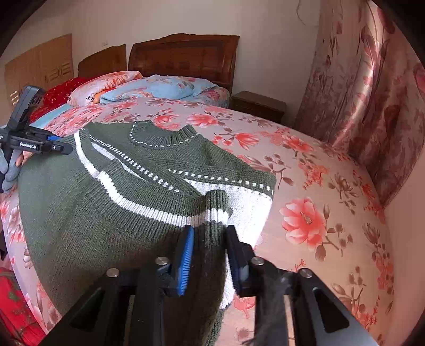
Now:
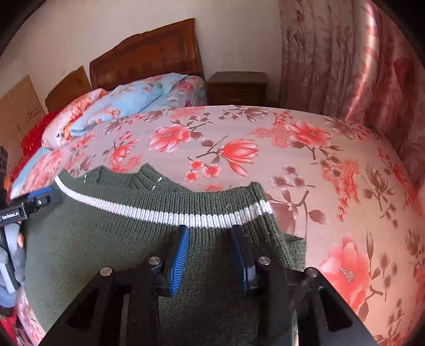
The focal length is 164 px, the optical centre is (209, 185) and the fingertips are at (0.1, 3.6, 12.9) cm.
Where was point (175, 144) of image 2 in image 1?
[206, 124]
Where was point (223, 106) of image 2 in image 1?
[244, 113]
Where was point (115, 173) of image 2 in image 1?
[160, 127]
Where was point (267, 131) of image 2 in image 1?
[269, 134]
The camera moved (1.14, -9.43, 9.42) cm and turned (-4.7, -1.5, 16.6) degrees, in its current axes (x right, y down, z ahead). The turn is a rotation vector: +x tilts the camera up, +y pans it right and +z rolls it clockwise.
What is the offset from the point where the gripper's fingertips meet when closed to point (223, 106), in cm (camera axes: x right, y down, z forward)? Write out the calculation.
In image 1: (244, 113)
Lens distortion: too large to triangulate
Depth: about 30.1 cm
Right of the camera: about 2.9 cm
Down from the camera: about -15.8 cm
From the fingertips = (right, down, depth) - fingertips = (2.9, -15.8, 30.1) - (0.1, 3.6, 12.9) = (2.8, -19.4, 17.2) cm
Between the fingers? no
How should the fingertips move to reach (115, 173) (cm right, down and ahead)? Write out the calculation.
In image 1: (160, 127)
Lens distortion: too large to triangulate
Depth: about 21.2 cm
Right of the camera: about -13.8 cm
Down from the camera: about -1.9 cm
From the fingertips = (right, down, depth) - fingertips = (-13.8, -1.9, 21.2) - (0.1, 3.6, 12.9) = (-13.9, -5.5, 8.3) cm
Between the fingers? no
